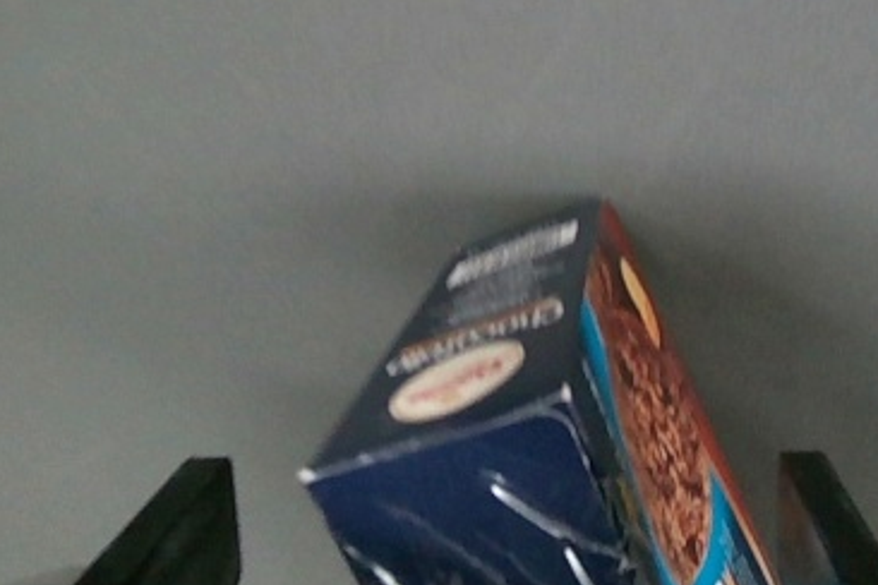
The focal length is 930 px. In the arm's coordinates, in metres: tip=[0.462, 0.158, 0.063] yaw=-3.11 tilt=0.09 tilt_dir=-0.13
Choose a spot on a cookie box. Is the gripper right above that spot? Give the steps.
Cookie box: pixel (540, 495)
Spot straight below the gripper: (499, 456)
Gap right in the image ≈ 0.012 m
Gap up in the image ≈ 0.014 m, ignoring height (the point only appears below the landing spot because of the viewpoint)
Image right, in the arm's axes = (cos(yaw), sin(yaw)) = (cos(-3.11), sin(-3.11)) = (-1.000, -0.032)
Image up, in the arm's axes = (-sin(yaw), cos(yaw)) = (0.032, -1.000)
Move = gap right × image right + gap up × image up = 0.012 × (-1.000, -0.032) + 0.014 × (0.032, -1.000) = (-0.012, -0.014) m
Goal = tip + move = (0.462, 0.158) + (-0.012, -0.014) = (0.450, 0.144) m
Length of the move = √((-0.012)² + (-0.014)²) = 0.018 m
Lined up (within 0.02 m)? 0.018 < 0.02, so yes
